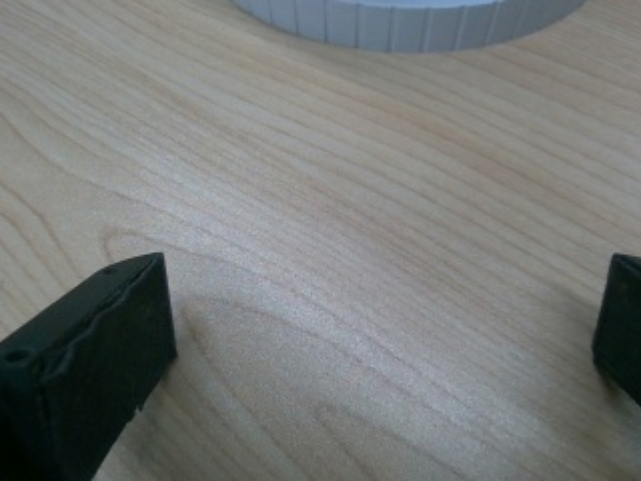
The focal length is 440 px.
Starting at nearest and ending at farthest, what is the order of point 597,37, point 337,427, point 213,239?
point 337,427, point 213,239, point 597,37

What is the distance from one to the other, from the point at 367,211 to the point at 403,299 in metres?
0.03

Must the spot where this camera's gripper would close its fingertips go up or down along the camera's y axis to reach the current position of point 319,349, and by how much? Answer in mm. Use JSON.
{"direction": "down", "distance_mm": 17}

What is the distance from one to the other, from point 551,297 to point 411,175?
0.05m

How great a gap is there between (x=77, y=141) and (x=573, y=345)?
0.454 feet

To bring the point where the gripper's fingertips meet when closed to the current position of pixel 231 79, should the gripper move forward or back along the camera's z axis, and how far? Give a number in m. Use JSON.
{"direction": "forward", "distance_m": 0.022}

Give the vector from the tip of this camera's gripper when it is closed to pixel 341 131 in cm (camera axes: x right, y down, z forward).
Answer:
(-0.9, -3.7, 1.1)

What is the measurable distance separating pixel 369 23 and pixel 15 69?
112 millimetres

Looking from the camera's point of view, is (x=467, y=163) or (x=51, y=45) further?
(x=51, y=45)

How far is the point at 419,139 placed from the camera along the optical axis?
0.12 m

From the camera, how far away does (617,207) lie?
10.7 centimetres

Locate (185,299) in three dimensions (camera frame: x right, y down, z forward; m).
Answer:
(-0.031, 0.014, 0.103)

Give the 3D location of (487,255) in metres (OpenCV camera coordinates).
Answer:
(0.040, 0.004, 0.103)

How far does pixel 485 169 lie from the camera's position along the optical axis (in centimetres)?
11.4

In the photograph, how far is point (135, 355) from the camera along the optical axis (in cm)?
7.2

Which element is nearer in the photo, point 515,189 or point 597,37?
point 515,189

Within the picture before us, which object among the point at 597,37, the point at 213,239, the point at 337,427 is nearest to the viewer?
the point at 337,427

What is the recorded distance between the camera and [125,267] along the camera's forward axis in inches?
3.03

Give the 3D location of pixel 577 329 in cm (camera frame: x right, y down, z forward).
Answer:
(5.7, 2.0, 9.4)

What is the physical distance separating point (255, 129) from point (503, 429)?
9.7 centimetres

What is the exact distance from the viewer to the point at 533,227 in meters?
0.11

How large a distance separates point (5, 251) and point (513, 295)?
0.12 metres

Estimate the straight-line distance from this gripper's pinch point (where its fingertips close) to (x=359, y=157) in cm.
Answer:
3.0

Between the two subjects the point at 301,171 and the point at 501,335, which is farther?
the point at 301,171

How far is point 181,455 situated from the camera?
0.09 meters

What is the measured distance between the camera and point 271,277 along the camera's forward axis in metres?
0.10

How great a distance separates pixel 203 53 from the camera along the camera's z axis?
14.0cm
